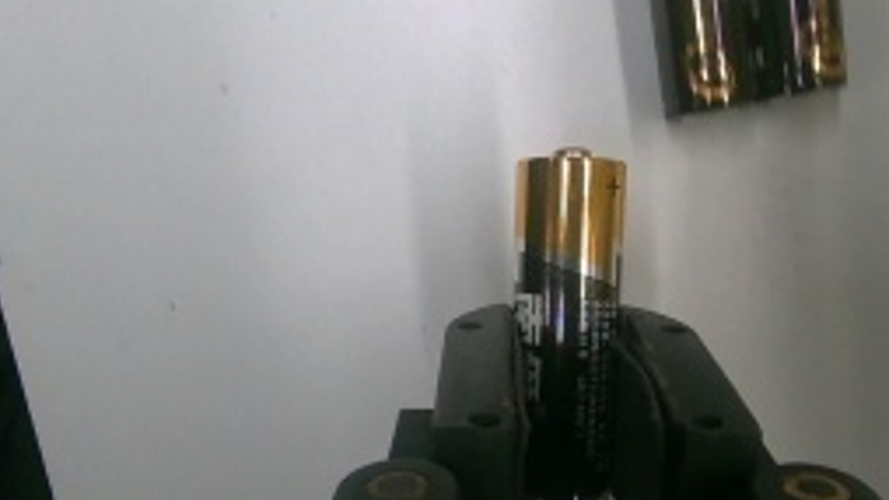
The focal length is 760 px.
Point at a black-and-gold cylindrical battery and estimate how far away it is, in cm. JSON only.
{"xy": [572, 183], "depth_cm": 9.5}
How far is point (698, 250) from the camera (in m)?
0.13
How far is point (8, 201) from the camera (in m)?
0.13
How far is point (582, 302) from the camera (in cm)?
9.8
